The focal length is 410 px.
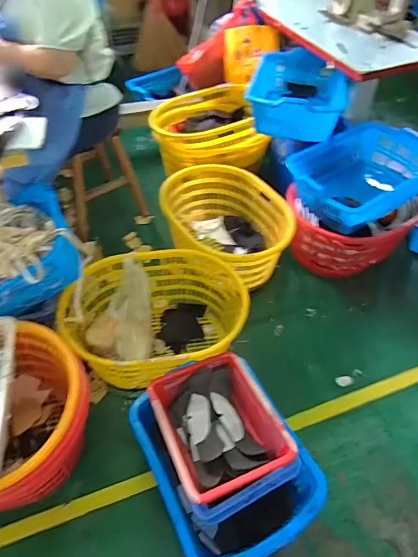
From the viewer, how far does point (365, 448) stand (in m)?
1.325

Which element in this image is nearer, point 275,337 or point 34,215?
point 34,215

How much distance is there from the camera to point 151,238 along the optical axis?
6.786ft

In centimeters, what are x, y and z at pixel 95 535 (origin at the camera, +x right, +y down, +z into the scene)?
(-32.6, 73.8, 117.4)

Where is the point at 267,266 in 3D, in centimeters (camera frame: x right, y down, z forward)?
(25.9, -5.4, 180.1)

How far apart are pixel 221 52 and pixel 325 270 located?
4.673 ft

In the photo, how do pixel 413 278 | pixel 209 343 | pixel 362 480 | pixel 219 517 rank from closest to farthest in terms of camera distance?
pixel 219 517
pixel 362 480
pixel 209 343
pixel 413 278

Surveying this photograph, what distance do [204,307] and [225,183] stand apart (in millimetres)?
620

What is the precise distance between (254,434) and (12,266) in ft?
2.803

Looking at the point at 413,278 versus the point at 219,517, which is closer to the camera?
the point at 219,517

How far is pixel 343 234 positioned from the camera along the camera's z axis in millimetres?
1617

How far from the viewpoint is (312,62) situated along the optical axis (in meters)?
2.010

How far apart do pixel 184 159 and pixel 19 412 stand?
1.414 metres

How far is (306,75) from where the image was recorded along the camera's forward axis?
203.5cm

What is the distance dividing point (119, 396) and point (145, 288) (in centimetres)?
40.4

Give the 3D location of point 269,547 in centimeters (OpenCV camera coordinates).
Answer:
(14.8, 66.1, 100.7)

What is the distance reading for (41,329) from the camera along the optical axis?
1197mm

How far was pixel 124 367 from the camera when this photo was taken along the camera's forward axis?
1.334m

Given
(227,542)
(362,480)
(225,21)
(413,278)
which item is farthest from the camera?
(225,21)

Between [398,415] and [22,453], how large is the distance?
1305 mm

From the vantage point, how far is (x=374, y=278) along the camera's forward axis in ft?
6.002

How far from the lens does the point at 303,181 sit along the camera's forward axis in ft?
5.249
